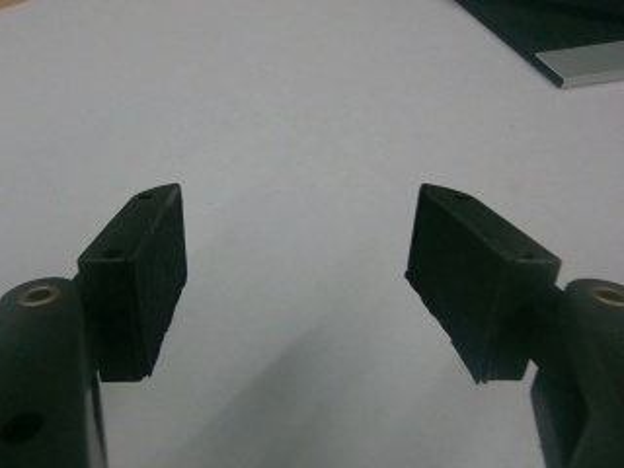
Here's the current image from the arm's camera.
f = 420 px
* **pixel [593, 402] vs pixel [480, 123] closest:** pixel [593, 402]
* **depth reading for pixel [67, 180]:** 17.4cm
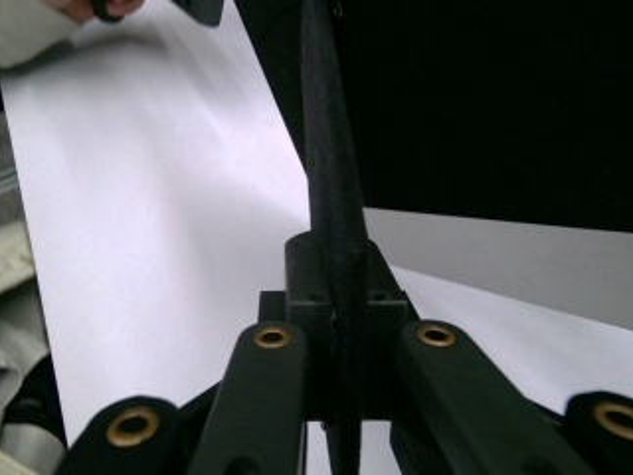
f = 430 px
* **pixel [392, 369] vs pixel [177, 357] closest:** pixel [392, 369]
* **depth reading for pixel [175, 66]:** 33.1cm
